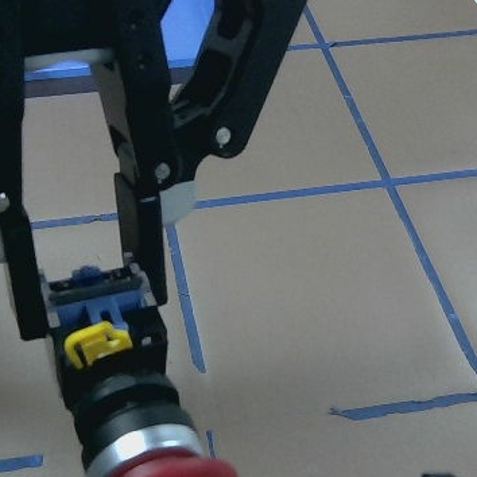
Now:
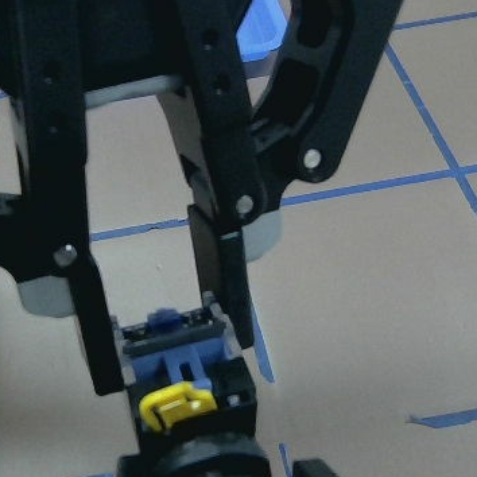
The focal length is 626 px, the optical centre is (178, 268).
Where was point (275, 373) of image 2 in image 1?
[206, 364]
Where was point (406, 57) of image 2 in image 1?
[348, 73]
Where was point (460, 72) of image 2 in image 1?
[396, 90]
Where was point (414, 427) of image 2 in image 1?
[334, 419]
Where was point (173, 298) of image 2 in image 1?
hidden
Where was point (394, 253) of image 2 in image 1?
[325, 256]
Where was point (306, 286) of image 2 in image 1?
[241, 282]
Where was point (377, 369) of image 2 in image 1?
[304, 363]
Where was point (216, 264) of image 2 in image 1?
[137, 225]
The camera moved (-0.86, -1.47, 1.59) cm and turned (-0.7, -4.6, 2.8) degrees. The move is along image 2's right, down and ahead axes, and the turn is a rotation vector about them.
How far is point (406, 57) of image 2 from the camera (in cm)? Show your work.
Same point in image 1: (348, 73)
Lens distortion: small
Corrected for the turn = (348, 73) rotated by (0.7, 4.6, -2.8) degrees = (394, 50)
Disparity in x = 394 − 406 = -12 px
Pixels from centre = 394 − 178 = 216 px
Depth = (focal length × move right − pixels from centre × move ahead) ÷ disparity = (626 × (-0.86) − 216 × 1.59) ÷ (-12) = (-538.36 − 343.44) ÷ (-12) = -881.8 ÷ (-12) = 73.5 cm
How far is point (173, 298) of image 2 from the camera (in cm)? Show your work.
Same point in image 1: hidden, so can't triangulate
Depth ≈ 57.1 cm
